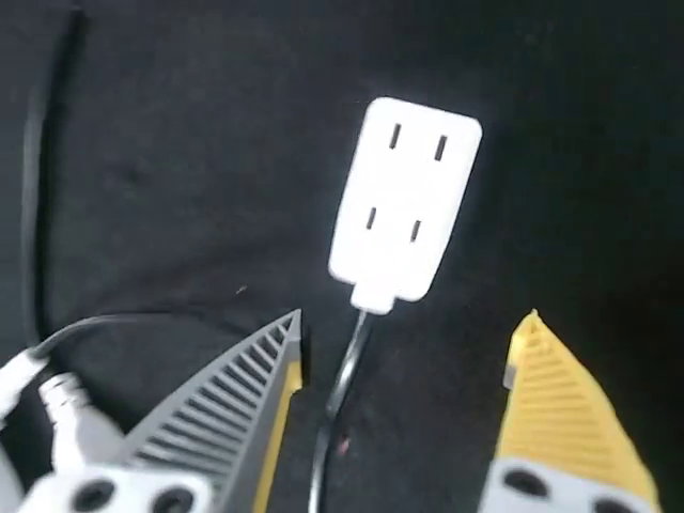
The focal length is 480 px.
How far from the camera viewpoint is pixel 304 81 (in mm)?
152

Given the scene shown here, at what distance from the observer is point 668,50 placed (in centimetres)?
13.4

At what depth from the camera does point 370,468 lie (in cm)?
16.2

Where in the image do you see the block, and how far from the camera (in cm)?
(404, 203), 12.9 cm

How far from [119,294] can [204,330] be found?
3.3cm

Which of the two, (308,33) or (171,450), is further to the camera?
(308,33)

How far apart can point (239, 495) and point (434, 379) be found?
9.0 centimetres

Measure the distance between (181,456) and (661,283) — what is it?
0.449 feet

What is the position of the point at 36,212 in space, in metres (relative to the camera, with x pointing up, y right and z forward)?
(0.014, -0.104, 0.172)

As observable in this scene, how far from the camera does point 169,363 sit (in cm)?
17.0

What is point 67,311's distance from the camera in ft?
0.574

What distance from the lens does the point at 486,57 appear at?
14.2cm

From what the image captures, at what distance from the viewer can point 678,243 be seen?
0.139 meters

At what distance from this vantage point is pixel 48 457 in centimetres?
18.4

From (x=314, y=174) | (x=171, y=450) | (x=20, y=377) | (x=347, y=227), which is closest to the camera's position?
(x=171, y=450)

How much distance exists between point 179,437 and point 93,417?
10.5 cm

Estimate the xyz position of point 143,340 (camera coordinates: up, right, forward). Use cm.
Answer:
(-3.1, -6.5, 17.1)

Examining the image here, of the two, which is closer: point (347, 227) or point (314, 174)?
point (347, 227)
